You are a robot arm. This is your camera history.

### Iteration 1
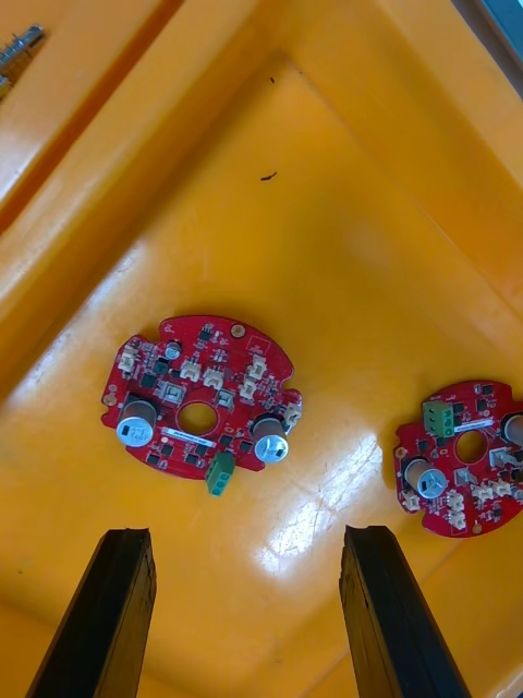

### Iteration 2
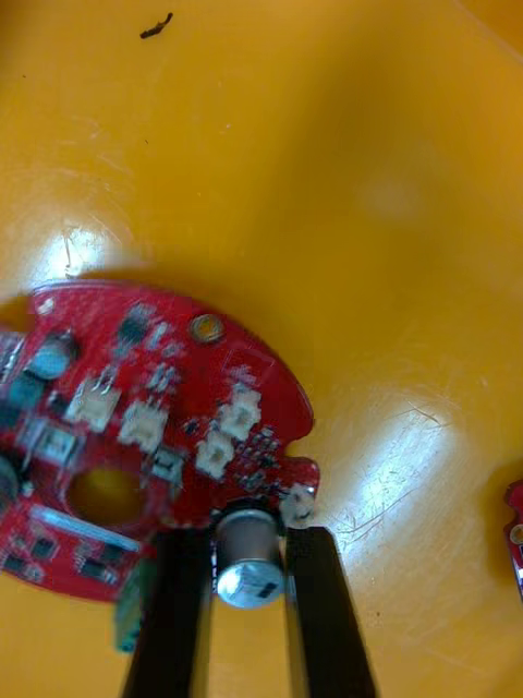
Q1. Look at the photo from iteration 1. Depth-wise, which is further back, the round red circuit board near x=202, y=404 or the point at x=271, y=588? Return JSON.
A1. {"value": "point at x=271, y=588"}

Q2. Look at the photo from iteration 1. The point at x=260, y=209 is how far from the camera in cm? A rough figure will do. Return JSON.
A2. {"value_cm": 19}

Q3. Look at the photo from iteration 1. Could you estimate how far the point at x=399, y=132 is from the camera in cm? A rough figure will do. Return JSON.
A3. {"value_cm": 17}

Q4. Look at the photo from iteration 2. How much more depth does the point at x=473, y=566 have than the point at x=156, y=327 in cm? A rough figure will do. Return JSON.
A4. {"value_cm": 4}

